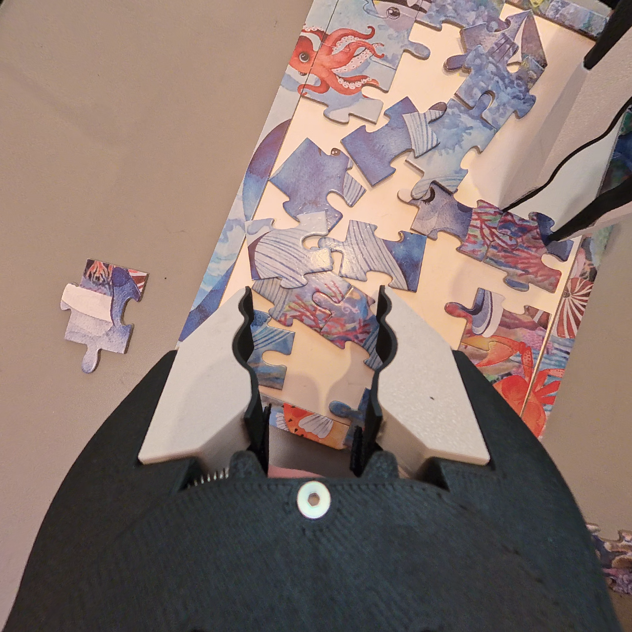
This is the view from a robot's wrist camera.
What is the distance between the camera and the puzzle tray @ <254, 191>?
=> 155 millimetres
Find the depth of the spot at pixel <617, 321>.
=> 164 millimetres
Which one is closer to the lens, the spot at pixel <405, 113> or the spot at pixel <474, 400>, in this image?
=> the spot at pixel <474, 400>
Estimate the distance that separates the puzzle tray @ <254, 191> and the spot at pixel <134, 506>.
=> 151 millimetres
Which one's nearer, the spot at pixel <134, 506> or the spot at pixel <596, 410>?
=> the spot at pixel <134, 506>
